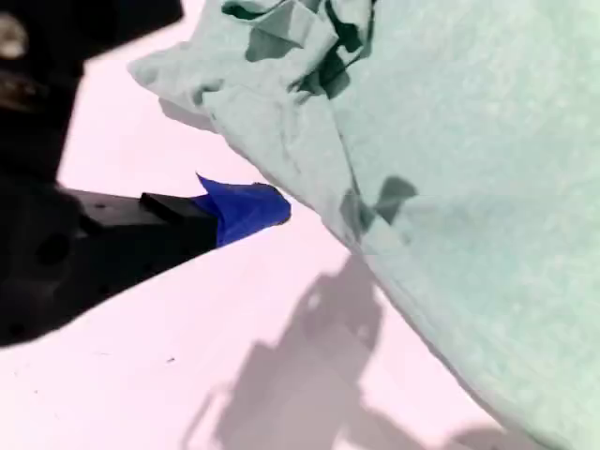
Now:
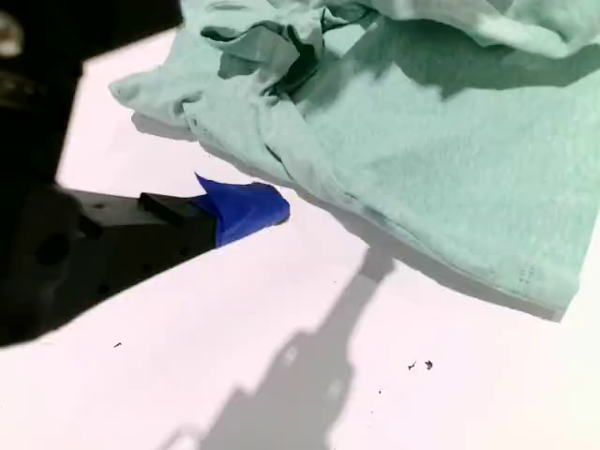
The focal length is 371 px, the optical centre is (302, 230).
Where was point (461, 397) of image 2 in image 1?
out of view
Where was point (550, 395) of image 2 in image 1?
out of view
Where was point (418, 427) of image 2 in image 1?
out of view
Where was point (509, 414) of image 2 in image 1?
out of view
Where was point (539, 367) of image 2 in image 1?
out of view
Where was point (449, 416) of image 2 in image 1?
out of view
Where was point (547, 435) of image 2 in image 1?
out of view
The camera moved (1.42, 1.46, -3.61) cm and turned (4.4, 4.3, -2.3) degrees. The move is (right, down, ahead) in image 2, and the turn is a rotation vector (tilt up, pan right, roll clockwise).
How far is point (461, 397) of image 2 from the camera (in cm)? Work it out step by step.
In image 1: out of view, so can't triangulate
Depth: about 12.7 cm
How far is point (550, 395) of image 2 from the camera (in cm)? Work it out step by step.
In image 1: out of view, so can't triangulate
Depth: about 11.5 cm
